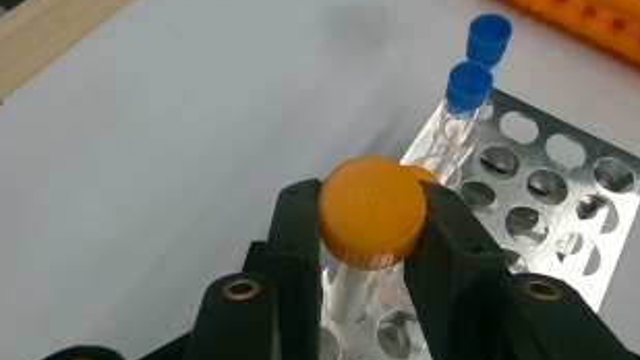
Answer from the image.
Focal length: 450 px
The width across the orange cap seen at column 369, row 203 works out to 0.021 metres.
